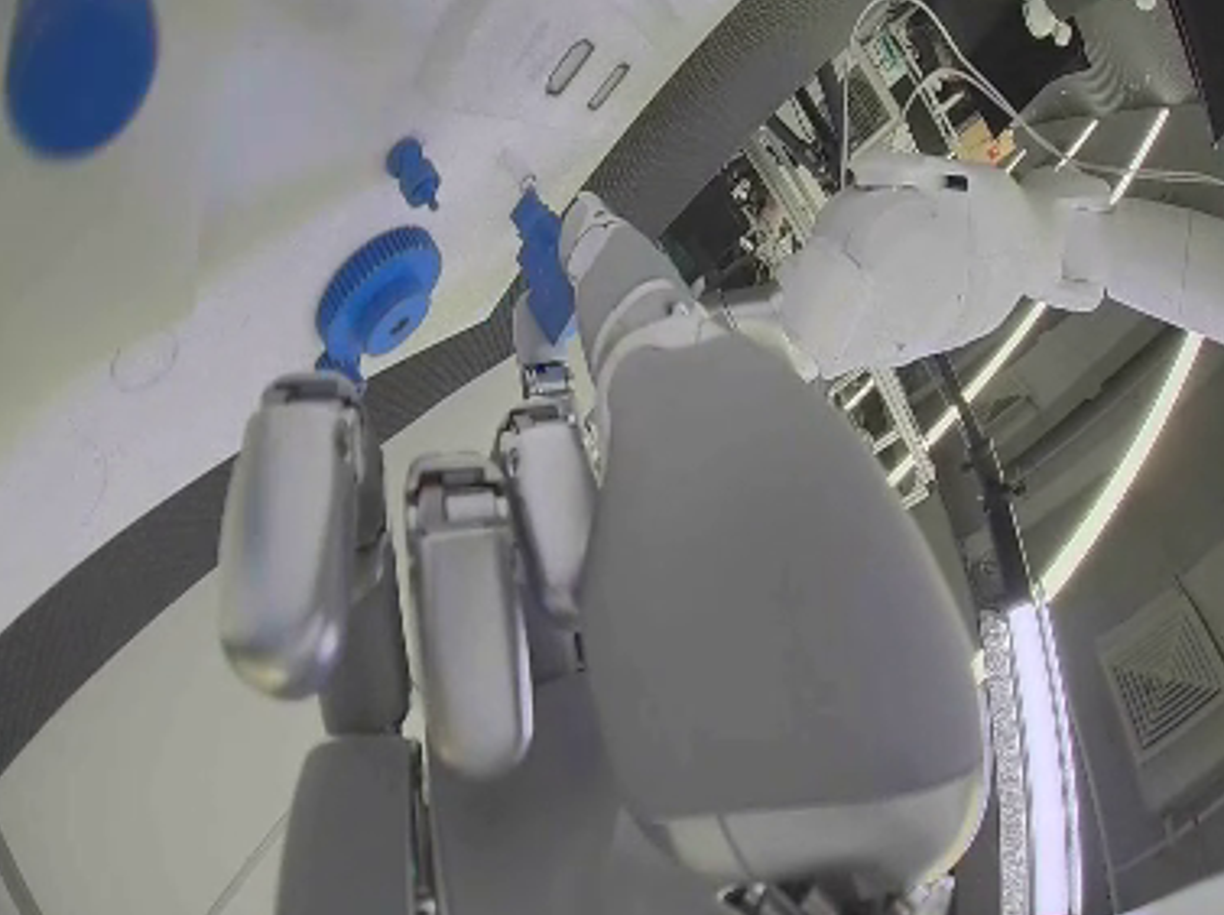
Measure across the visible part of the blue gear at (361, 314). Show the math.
Real span ≈ 6.1 cm
Edge pixels: (322, 354), (432, 243)
Apparent span = √((432 − 322)² + (354 − 243)²) = 156 px
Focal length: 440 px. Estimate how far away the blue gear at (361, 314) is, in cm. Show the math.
Depth = focal length × real span ÷ apparent span = 440 × 6.1 ÷ 156 = 17.2 cm
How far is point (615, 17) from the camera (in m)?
0.150
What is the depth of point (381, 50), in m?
0.090
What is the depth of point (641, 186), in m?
0.408
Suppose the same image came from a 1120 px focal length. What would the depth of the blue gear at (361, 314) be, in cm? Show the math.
Depth = focal length × real span ÷ apparent span = 1120 × 6.1 ÷ 156 = 43.8 cm
